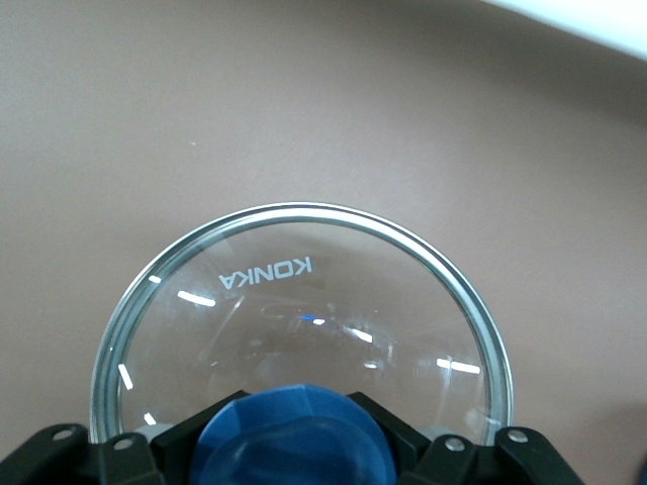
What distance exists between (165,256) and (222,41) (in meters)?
0.266

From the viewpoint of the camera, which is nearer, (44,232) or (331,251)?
(331,251)

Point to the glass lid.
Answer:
[302, 332]

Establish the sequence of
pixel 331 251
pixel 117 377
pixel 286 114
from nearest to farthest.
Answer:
pixel 117 377
pixel 331 251
pixel 286 114

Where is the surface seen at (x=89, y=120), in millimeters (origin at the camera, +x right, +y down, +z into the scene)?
(-212, -113, 348)

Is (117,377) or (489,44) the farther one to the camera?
(489,44)

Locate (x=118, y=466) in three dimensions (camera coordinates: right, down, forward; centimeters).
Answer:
(-5.2, 5.5, 9.8)

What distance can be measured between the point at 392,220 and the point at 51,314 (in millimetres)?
327

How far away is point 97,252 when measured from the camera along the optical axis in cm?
35.6

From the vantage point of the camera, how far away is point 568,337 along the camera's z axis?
1.217ft

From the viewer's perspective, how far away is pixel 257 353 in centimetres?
18.1

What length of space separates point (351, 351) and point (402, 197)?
193 millimetres

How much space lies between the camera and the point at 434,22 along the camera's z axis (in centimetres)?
35.0

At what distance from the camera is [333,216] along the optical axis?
174 millimetres

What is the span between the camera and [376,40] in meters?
0.349

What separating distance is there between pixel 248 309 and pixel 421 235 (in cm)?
22.7

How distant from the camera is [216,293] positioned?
167 mm

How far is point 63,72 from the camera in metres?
0.345
